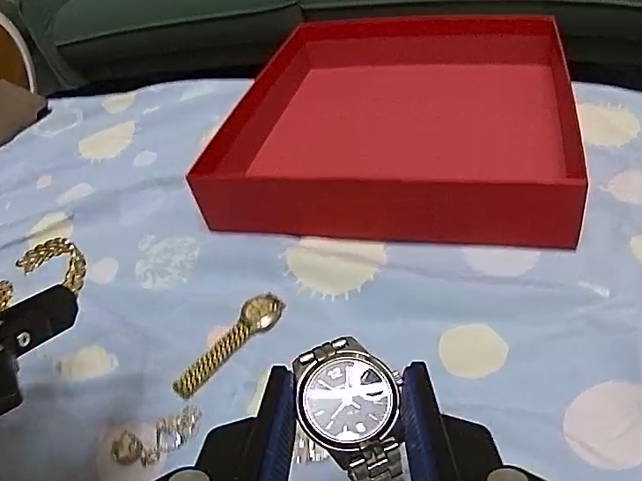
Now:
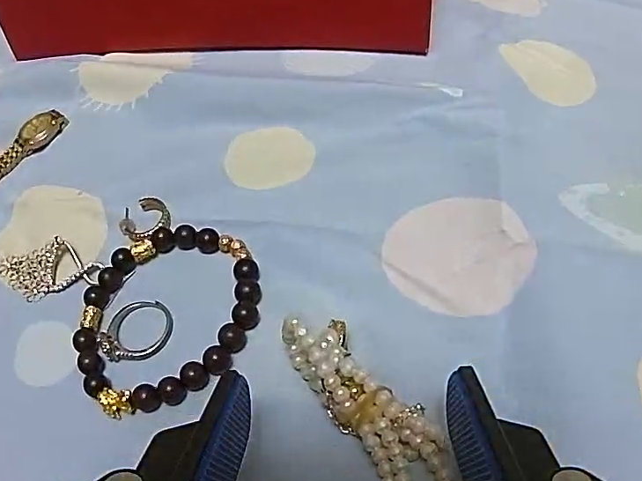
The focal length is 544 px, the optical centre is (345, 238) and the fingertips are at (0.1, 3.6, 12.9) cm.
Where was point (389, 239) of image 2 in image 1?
[568, 416]
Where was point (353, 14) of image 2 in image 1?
[522, 223]
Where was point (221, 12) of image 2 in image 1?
[413, 217]
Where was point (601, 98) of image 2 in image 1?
out of view
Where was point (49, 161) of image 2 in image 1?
[274, 342]
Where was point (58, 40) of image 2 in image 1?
[253, 221]
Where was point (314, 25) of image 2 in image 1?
[490, 230]
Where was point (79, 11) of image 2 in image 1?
[275, 201]
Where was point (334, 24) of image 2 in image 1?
[503, 227]
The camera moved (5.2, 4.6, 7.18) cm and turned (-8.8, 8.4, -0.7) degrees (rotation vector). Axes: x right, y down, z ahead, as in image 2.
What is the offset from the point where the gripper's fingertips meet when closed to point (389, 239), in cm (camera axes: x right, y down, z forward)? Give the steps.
In image 1: (568, 416)
Lens distortion: too large to triangulate
Depth ≈ 17.4 cm
Right of the camera = (x - centre x) × depth / focal length = (389 - 345) × 17.4 / 544 = 1.4 cm
Down from the camera = (y - centre y) × depth / focal length = (239 - 238) × 17.4 / 544 = 0.0 cm
From the fingertips = (right, down, depth) - fingertips = (1.4, 0.0, 17.4) - (0.1, 3.6, 12.9) = (1.3, -3.6, 4.5) cm
Would closing now pinch that exact spot? no
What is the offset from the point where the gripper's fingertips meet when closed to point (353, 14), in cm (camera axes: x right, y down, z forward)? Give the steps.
In image 1: (522, 223)
Lens distortion: too large to triangulate
Depth ≈ 22.7 cm
Right of the camera ≈ 0.3 cm
Down from the camera ≈ -10.0 cm
From the fingertips = (right, down, depth) - fingertips = (0.3, -10.0, 22.7) - (0.1, 3.6, 12.9) = (0.2, -13.6, 9.8) cm
Would closing now pinch that exact spot? no
